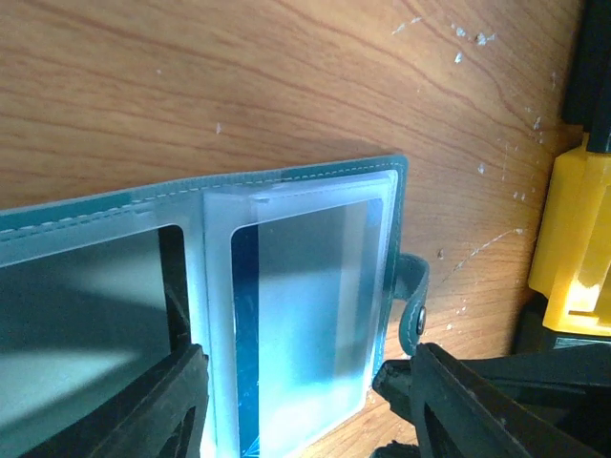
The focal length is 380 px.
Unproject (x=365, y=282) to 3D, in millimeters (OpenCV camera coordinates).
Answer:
(22, 18, 129)

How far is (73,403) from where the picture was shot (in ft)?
0.28

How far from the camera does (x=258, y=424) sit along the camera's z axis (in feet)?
0.38

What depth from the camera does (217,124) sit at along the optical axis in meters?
0.09

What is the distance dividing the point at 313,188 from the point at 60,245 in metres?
0.06

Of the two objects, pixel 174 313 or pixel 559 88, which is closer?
pixel 174 313

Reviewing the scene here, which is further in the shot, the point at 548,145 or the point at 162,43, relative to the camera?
the point at 548,145

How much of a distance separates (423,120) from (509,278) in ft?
0.54

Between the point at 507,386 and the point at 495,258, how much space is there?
0.13 m

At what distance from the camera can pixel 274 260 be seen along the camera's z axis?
0.10 meters

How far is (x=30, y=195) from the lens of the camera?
73mm

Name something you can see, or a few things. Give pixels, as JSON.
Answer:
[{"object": "clear pocket", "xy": [305, 286]}]

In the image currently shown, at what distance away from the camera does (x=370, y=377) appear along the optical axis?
0.15 m

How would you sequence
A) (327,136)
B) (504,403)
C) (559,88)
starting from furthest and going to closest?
1. (559,88)
2. (327,136)
3. (504,403)

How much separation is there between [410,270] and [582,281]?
0.15 meters

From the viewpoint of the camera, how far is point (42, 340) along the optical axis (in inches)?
3.04

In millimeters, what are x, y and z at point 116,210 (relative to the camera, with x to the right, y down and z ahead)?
(-40, -4, 81)

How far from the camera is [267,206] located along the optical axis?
0.304 ft
